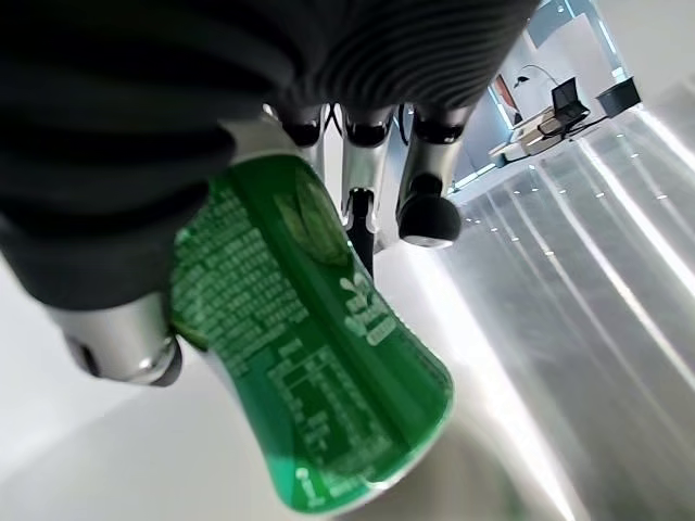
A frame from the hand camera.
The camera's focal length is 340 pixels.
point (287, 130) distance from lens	0.13 m
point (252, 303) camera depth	0.09 m
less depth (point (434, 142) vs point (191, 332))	point (191, 332)
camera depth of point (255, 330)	0.09 m
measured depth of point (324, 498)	0.09 m
